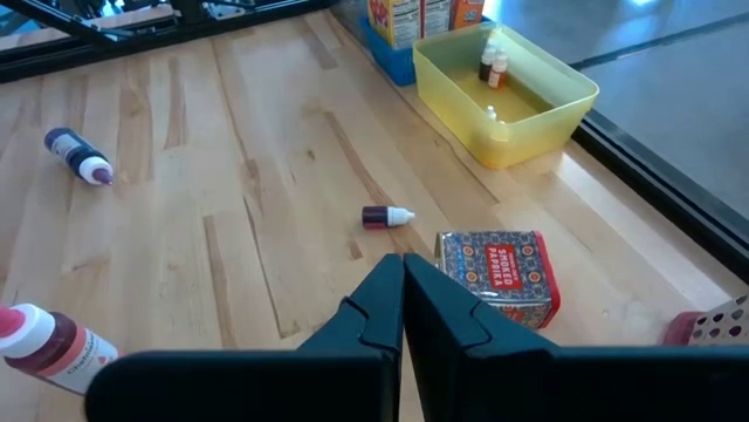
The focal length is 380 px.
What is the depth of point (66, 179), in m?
0.429
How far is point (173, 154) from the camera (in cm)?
44.8
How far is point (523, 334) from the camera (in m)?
0.063
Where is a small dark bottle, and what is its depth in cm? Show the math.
Position in the image: (84, 160)
Endpoints: (71, 169), (90, 145)
Apparent size = sqrt((90 - 71)**2 + (169 - 145)**2) = 31 px
Physical size ~ 3.1 cm
Depth = focal length * physical size / apparent size = 380 * 3.1 / 31 = 38.0 cm
